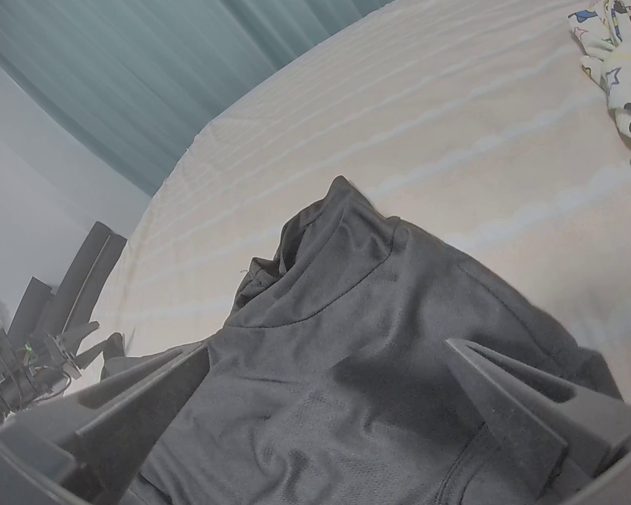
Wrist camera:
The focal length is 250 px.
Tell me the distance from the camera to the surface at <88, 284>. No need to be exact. 5 ft or so.
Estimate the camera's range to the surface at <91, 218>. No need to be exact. The surface at <91, 218> sits about 5 ft away.
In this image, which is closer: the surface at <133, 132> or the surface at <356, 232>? The surface at <356, 232> is closer to the camera.
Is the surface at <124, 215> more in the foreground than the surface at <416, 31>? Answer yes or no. No.
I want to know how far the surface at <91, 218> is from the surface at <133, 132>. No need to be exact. roughly 2 ft
